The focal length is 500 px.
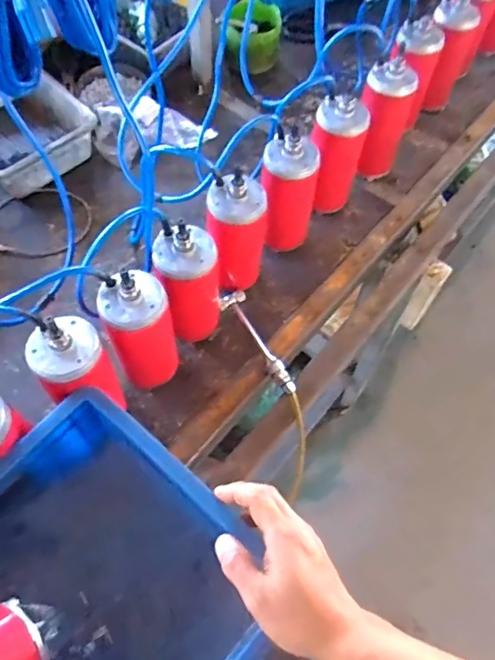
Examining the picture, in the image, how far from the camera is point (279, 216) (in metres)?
0.74

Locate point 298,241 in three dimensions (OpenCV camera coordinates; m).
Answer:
(0.080, -0.137, 0.775)

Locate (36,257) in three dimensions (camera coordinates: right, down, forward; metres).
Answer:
(-0.327, -0.112, 0.776)

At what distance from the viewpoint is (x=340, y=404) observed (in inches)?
55.97

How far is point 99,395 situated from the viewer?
0.51 meters

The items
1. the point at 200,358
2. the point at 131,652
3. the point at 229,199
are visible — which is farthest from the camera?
the point at 200,358

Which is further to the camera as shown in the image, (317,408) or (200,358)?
(317,408)

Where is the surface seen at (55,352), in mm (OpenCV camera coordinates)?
(-194, 22, 503)

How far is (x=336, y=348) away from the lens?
737 millimetres

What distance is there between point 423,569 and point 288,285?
1.11m

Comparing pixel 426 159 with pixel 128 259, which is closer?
pixel 128 259

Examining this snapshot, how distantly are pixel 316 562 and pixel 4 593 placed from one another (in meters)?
0.31

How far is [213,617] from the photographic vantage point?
0.54 m

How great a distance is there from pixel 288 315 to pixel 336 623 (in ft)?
1.42

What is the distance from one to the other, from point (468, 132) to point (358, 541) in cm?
106.7

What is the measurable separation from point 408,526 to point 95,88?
54.97 inches

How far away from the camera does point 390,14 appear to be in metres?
0.82

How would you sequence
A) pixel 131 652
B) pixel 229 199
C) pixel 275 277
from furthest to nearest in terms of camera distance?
pixel 275 277 → pixel 229 199 → pixel 131 652

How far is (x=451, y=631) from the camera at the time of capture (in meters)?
1.37

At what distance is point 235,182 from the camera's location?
1.976 feet

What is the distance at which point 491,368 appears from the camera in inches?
64.77

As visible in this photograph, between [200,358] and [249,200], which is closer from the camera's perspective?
[249,200]

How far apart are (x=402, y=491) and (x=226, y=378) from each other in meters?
1.05
